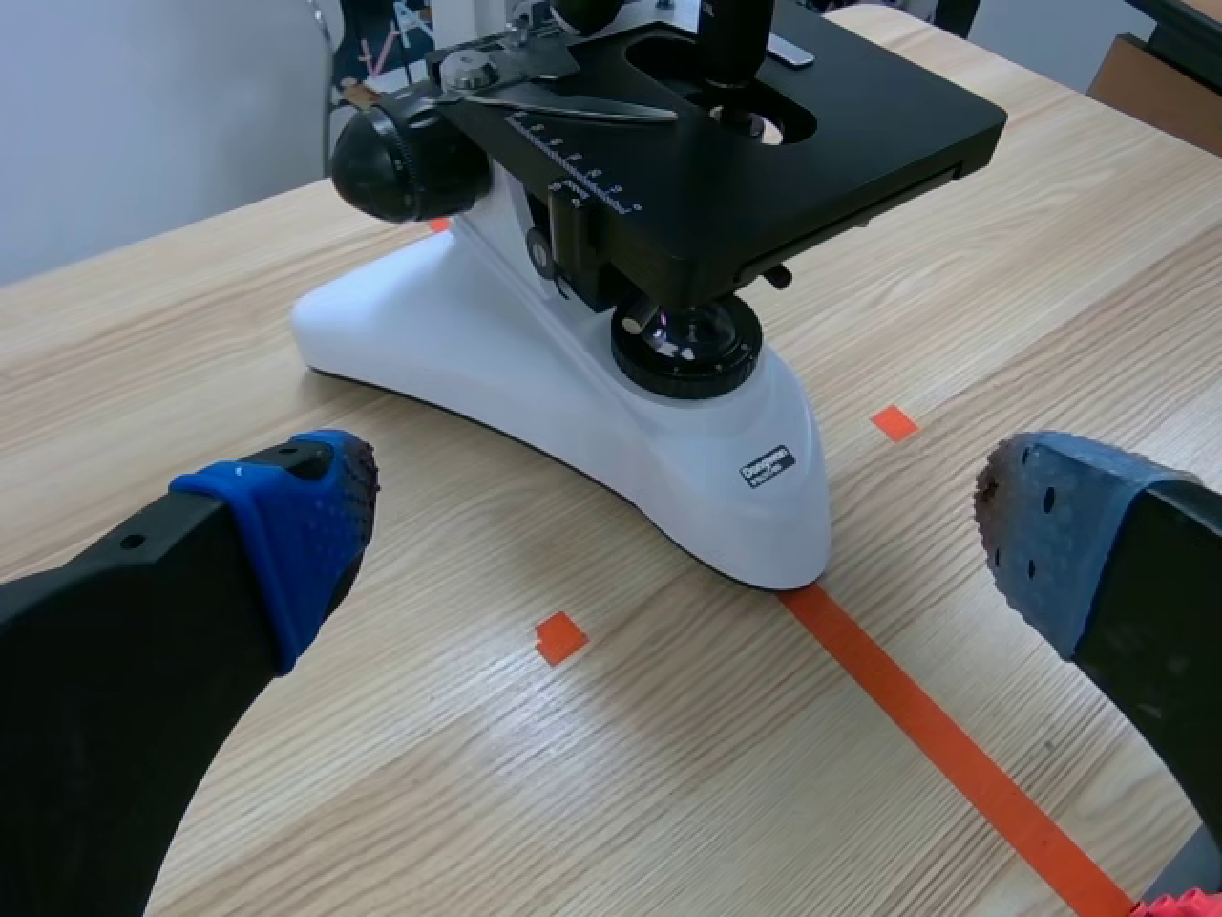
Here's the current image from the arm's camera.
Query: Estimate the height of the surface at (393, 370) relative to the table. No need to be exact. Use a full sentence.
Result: The surface at (393, 370) is 3 cm above the table.
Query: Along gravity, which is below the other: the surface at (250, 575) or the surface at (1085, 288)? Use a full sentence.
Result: Of the surface at (250, 575) and the surface at (1085, 288), the surface at (1085, 288) is lower.
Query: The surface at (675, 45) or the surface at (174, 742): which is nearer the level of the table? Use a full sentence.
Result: The one that's lower is the surface at (675, 45).
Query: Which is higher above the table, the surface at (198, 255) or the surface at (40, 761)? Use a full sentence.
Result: The one that's higher is the surface at (40, 761).
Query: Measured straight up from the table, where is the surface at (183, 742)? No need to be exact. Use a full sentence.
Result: Measured up from the table, the surface at (183, 742) is at 22 cm.
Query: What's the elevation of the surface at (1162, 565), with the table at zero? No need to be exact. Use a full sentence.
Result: Measured up from the table, the surface at (1162, 565) is at 23 cm.
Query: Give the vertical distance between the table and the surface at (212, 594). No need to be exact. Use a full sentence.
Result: The surface at (212, 594) is 23 cm above the table.
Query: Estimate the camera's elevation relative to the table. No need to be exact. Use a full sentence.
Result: The camera is 30 cm above the table.
